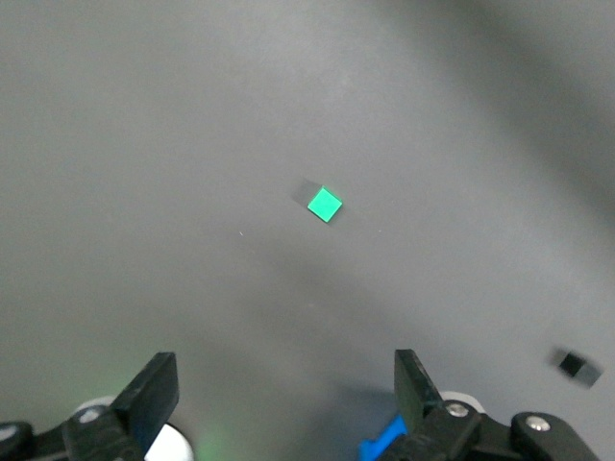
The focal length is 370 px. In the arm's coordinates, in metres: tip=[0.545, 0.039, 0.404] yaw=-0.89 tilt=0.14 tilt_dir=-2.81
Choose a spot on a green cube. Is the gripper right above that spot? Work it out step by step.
Green cube: at (325, 204)
Spot straight below the gripper: (316, 217)
Gap right in the image ≈ 0.015 m
Gap up in the image ≈ 0.024 m
Image right, in the arm's axes = (cos(yaw), sin(yaw)) = (cos(-0.89), sin(-0.89)) = (0.629, -0.777)
Image up, in the arm's axes = (-sin(yaw), cos(yaw)) = (0.777, 0.629)
Move = gap right * image right + gap up * image up = 0.015 * (0.629, -0.777) + 0.024 * (0.777, 0.629) = (0.028, 0.003) m
Goal = tip + move = (0.545, 0.039) + (0.028, 0.003) = (0.573, 0.042) m
Distance to move = sqrt(0.028^2 + 0.003^2) = 0.028 m
Lined up (within 0.02 m)? 0.028 >= 0.02, so no
